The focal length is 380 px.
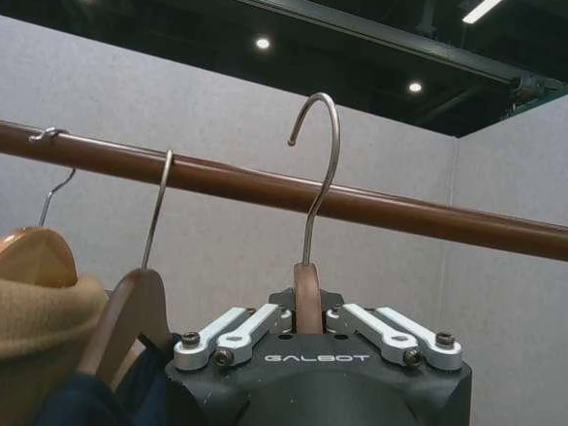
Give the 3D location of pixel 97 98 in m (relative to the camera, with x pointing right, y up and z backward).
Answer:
(-0.698, 0.429, -1.429)

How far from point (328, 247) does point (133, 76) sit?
3.413 feet

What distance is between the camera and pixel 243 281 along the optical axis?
1634 millimetres

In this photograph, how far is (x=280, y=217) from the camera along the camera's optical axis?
1.635 meters

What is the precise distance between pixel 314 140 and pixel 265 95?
273mm

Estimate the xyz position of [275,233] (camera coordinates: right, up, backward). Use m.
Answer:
(-0.033, -0.089, -1.654)

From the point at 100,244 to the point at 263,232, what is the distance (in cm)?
66.5

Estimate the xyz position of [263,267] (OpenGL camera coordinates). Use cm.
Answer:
(-8.7, -23.4, -164.4)

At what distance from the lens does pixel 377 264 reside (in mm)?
1635

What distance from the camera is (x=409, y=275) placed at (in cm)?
163.2

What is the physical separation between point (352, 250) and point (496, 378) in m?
0.689

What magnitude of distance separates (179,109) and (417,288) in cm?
122.7

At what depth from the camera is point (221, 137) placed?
60.01 inches

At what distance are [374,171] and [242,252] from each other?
0.659 metres

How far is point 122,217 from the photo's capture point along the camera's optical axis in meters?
1.565

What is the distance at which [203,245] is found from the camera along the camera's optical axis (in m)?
1.615

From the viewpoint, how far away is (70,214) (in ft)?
5.026

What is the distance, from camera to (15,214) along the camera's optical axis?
1.475 m
